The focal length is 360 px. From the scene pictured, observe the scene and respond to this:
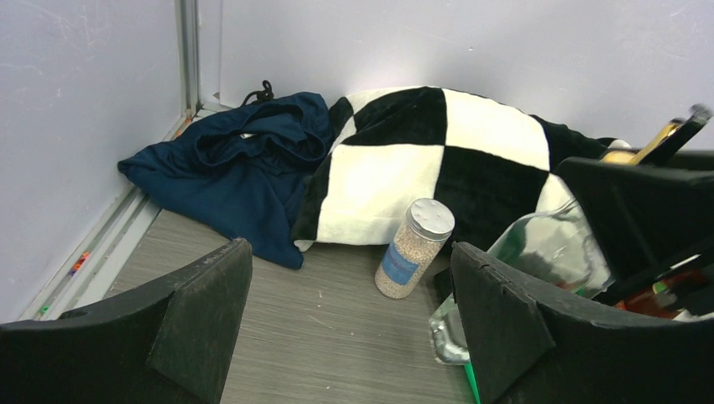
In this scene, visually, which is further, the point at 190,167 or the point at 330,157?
the point at 190,167

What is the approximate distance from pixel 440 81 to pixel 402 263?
1.290ft

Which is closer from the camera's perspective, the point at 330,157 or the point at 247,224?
the point at 330,157

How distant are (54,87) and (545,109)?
76.8cm

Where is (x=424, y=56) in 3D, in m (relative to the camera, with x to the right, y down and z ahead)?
(0.123, -0.267, 0.656)

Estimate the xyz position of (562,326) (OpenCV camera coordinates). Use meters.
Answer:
(0.040, 0.023, 0.069)

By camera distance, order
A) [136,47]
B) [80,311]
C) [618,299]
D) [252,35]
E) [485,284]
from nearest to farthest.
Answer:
[80,311]
[485,284]
[618,299]
[136,47]
[252,35]

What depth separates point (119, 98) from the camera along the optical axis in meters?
0.51

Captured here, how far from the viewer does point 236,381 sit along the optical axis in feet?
1.28

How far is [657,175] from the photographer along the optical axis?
0.17 meters

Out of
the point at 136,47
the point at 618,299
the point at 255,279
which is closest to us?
the point at 618,299

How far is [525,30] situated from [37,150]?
71.1 centimetres

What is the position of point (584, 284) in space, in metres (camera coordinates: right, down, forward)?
(0.148, 0.052, 0.234)

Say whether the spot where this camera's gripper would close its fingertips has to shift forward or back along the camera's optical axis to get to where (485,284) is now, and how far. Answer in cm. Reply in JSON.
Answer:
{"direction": "back", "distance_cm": 4.0}

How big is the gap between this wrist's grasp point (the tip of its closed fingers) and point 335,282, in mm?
371

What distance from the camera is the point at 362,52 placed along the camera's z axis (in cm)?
65.8

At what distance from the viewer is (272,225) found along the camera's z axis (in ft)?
1.72

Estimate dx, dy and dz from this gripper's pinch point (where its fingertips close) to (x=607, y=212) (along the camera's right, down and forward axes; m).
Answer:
(0.143, -0.013, 0.052)

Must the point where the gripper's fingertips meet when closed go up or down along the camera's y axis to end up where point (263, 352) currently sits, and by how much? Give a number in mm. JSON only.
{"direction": "down", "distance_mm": 153}

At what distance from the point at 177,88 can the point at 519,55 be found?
2.050 ft

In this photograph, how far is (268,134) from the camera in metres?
0.60

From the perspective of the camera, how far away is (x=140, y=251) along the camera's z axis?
46.3 centimetres

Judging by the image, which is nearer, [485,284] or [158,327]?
[158,327]

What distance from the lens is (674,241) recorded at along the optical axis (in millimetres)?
174

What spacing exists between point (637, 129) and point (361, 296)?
2.166 feet

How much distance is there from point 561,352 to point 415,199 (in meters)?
0.42

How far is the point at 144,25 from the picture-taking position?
520 millimetres
